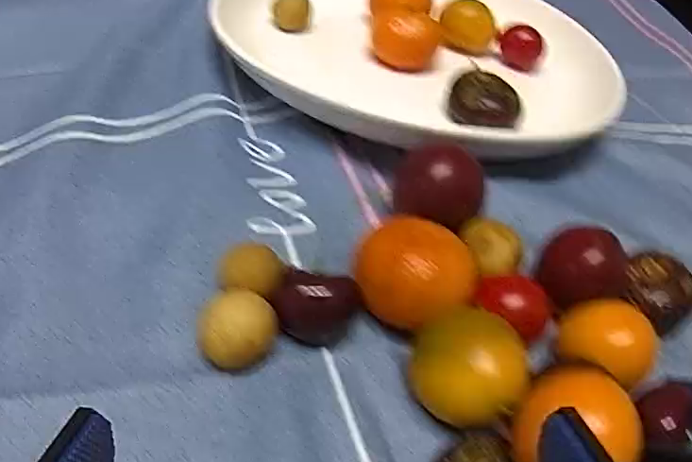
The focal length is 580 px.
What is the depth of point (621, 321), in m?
0.183
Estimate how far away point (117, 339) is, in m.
0.192
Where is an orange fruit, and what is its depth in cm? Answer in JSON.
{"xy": [413, 272], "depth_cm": 19.0}
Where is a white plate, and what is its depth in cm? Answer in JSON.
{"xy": [324, 72], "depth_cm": 31.9}
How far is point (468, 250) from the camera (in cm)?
20.1
